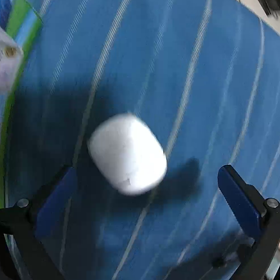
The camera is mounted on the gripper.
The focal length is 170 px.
how wide the white case at (x=128, y=156) is? No need to be exact. Reply in plain English. Answer: The width across the white case at (x=128, y=156) works out to 2 inches.
Estimate the distance between the camera and the blue striped cloth at (x=173, y=42). No need to be exact. Reply in plain English. Answer: The blue striped cloth at (x=173, y=42) lies at roughly 5 inches from the camera.
How far is it from the white case at (x=128, y=156) over to the blue striped cloth at (x=173, y=42)? No need to be exact. Reply in plain English. Answer: The actual distance between the white case at (x=128, y=156) and the blue striped cloth at (x=173, y=42) is close to 4 inches.
